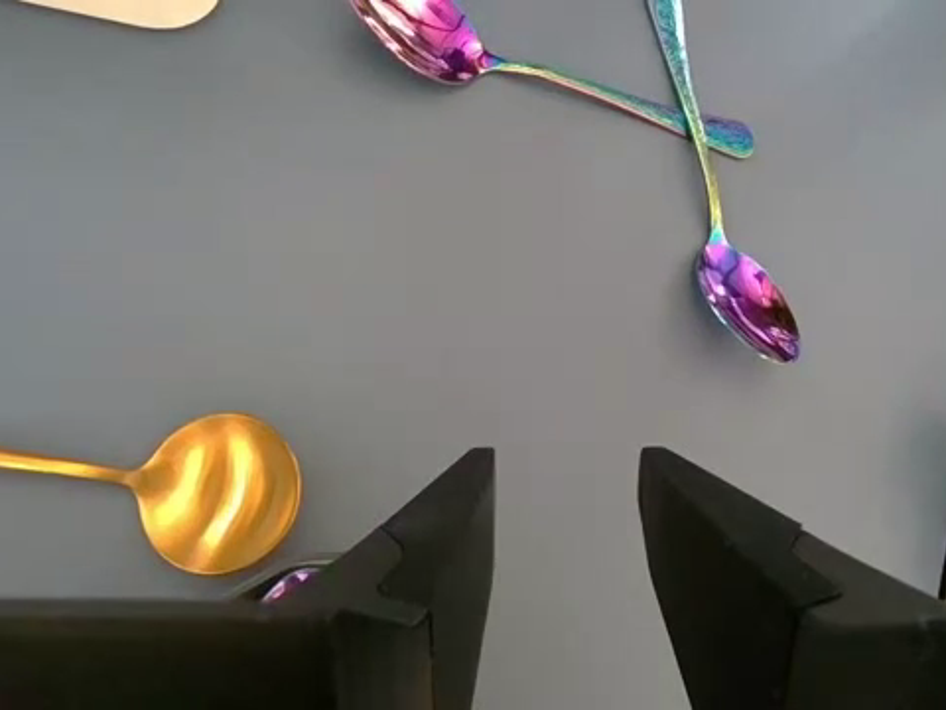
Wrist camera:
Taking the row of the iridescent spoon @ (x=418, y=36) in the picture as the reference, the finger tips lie below it.
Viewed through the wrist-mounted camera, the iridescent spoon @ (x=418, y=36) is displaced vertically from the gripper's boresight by 3.5 inches up.
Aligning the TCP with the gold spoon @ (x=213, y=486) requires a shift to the left.
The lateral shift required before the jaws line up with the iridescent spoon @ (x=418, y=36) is 1.8 inches left.
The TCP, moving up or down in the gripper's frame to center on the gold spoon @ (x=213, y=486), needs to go 1.9 inches down.
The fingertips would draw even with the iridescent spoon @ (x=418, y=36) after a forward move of 7.0 inches.
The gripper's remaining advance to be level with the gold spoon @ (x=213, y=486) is 2.9 inches.
